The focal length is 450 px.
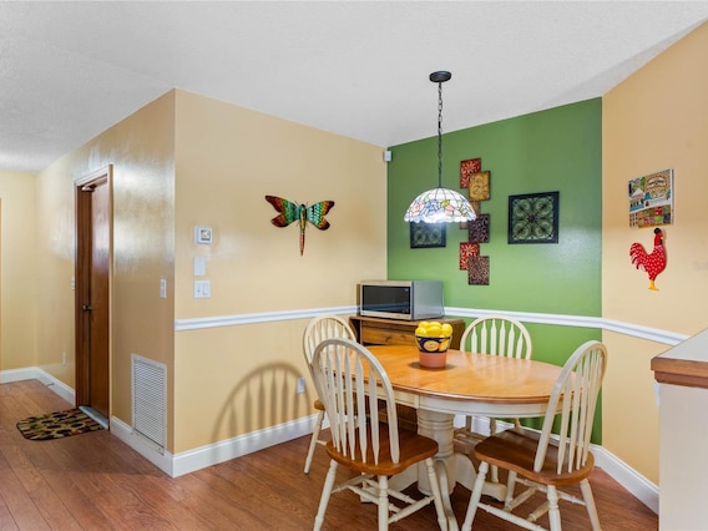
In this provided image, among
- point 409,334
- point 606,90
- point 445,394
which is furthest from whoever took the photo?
point 409,334

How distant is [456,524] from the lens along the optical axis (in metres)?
2.06

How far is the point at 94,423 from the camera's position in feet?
11.4

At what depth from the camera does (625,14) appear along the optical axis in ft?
6.41

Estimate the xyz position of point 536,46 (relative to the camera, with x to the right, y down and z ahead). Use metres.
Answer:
(0.89, -1.07, 2.22)

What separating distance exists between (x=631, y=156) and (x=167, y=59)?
258cm

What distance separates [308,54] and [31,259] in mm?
4394

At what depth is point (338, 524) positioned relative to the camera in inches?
85.0

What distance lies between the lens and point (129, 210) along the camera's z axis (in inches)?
123

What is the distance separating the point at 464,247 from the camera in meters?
3.55

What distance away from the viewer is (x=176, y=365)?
2651 mm

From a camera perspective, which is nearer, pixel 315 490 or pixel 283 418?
pixel 315 490

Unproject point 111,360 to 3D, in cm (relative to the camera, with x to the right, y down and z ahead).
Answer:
(-182, 71, 331)

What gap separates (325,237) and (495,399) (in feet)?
6.80

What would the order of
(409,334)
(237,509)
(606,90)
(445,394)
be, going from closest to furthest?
1. (445,394)
2. (237,509)
3. (606,90)
4. (409,334)

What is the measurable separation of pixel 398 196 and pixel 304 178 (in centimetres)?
97

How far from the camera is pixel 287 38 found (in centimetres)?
208

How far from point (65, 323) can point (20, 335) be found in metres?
1.24

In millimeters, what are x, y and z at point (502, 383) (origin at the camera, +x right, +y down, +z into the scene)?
(659, 522, 2017)

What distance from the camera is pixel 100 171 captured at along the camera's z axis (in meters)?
3.46

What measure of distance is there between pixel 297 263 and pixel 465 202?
55.3 inches

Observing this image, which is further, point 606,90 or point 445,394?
point 606,90

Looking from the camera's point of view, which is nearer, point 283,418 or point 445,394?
point 445,394
